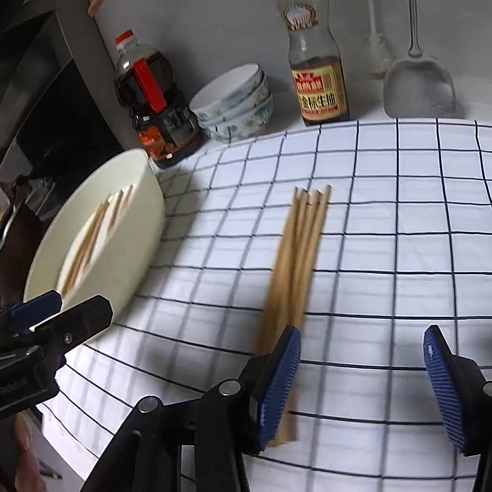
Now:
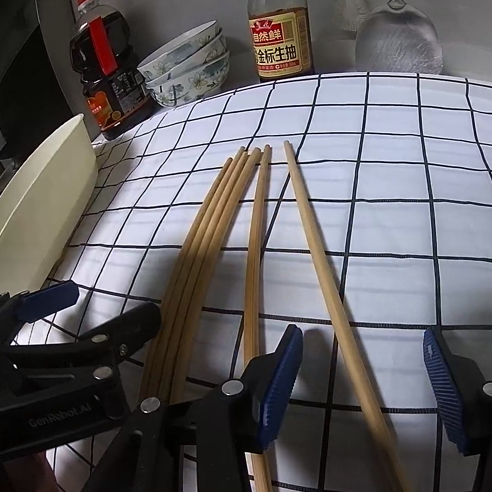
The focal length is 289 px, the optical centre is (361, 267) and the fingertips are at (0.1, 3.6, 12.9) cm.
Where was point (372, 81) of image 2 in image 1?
[400, 127]
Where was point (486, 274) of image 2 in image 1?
[485, 285]
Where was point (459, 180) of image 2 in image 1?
[468, 215]
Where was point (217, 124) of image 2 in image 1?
[276, 165]
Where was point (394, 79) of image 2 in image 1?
[418, 125]
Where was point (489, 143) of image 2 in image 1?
out of view
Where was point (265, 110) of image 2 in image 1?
[316, 154]
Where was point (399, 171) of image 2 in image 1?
[425, 209]
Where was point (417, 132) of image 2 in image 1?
[438, 174]
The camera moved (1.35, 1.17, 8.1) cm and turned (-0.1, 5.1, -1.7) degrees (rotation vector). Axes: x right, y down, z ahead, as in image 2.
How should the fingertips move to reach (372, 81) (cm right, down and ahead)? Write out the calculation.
Match in image 1: (400, 127)
Lens distortion: too large to triangulate
Depth by eye ≈ 23.0 cm
Right of the camera ≈ 1.0 cm
Down from the camera ≈ -17.5 cm
Offset = (right, down, depth) - fingertips = (1.0, -17.5, 23.0) - (0.1, 3.6, 12.9) = (0.9, -21.1, 10.1) cm
Is that point where the fingertips would close? no
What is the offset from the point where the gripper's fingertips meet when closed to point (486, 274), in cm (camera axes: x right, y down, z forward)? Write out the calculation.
Match in image 1: (485, 285)
Lens distortion: too large to triangulate
Depth by eye ≈ 14.2 cm
Right of the camera ≈ 6.5 cm
Down from the camera ≈ 0.4 cm
Offset = (right, down, depth) - fingertips = (6.5, 0.4, 14.2) - (0.1, 3.6, 12.9) = (6.4, -3.2, 1.3) cm
Is that point where the fingertips would close? no
